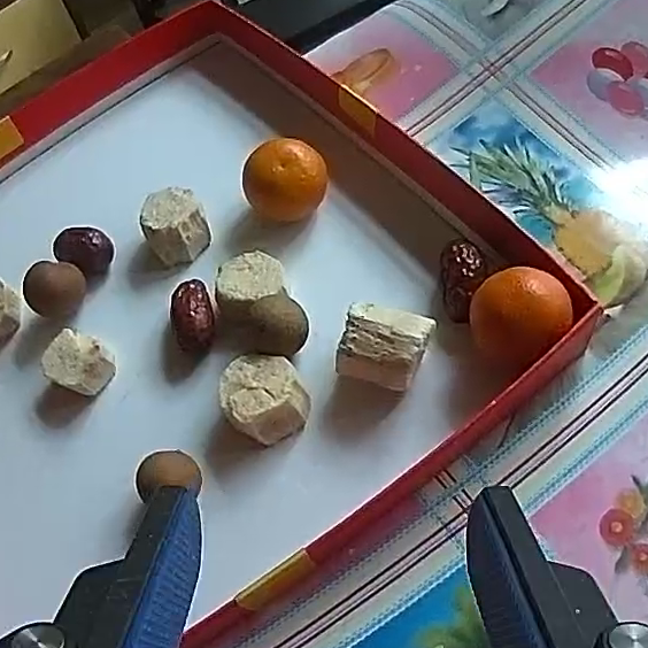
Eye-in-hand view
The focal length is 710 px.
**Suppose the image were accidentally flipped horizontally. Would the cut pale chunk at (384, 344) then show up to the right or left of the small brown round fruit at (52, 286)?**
left

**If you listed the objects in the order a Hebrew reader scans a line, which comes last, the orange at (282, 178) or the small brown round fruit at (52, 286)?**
the small brown round fruit

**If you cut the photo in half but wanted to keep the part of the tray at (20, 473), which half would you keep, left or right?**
left

